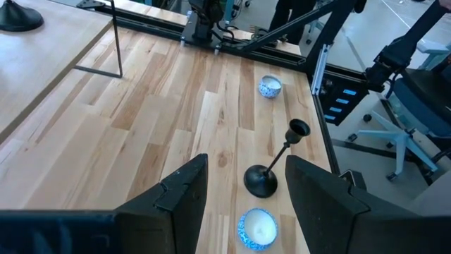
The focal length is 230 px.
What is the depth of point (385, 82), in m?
0.789
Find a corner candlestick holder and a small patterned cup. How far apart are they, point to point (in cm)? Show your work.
Corner candlestick holder: pixel (261, 179), depth ≈ 43.7 cm
Small patterned cup: pixel (257, 224), depth ≈ 37.5 cm
Difference across the image ≈ 6.3 cm
Depth difference = 43.7 - 37.5 = 6.2 cm
Distance = √(difference across the image² + depth difference²) = √(6.3² + 6.2²) = 8.8 cm
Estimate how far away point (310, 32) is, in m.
3.341
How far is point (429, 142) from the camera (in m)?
2.349
